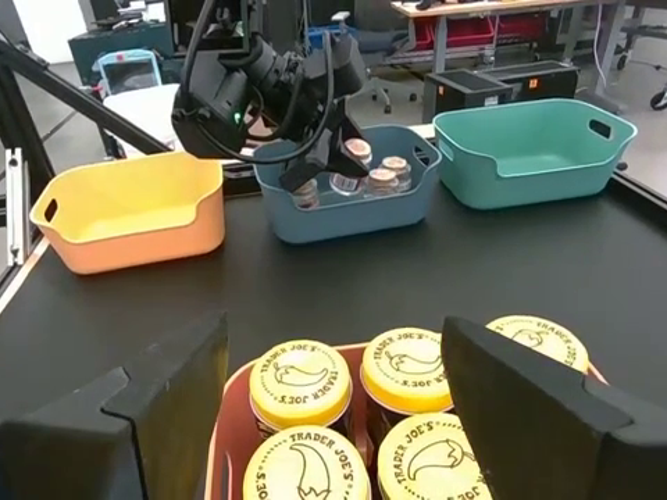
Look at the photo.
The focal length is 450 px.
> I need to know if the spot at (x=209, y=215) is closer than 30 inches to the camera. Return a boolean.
true
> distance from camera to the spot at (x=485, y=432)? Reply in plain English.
The scene depth at the spot at (x=485, y=432) is 3.5 inches.
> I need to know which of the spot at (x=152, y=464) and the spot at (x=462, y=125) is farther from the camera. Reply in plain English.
Of the spot at (x=152, y=464) and the spot at (x=462, y=125), the camera is farther from the spot at (x=462, y=125).
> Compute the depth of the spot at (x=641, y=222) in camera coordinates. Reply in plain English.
The estimated depth of the spot at (x=641, y=222) from the camera is 20.3 inches.
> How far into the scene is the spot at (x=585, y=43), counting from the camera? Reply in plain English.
In camera coordinates, the spot at (x=585, y=43) has a depth of 151.7 inches.
